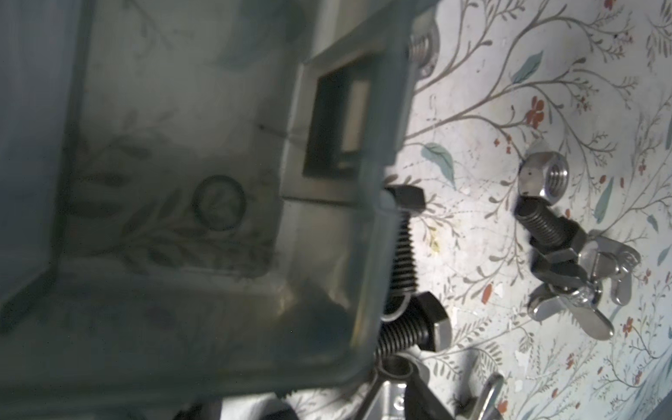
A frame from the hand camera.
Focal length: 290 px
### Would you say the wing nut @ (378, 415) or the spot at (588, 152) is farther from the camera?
The spot at (588, 152) lies farther out.

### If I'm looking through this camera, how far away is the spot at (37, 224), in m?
The depth is 0.065 m.

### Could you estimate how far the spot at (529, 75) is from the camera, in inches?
It's roughly 6.3 in from the lens.

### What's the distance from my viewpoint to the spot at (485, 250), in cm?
I'd estimate 15.9 cm.

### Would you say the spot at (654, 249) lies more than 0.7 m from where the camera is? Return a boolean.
False

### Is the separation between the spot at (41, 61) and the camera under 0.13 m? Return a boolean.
True

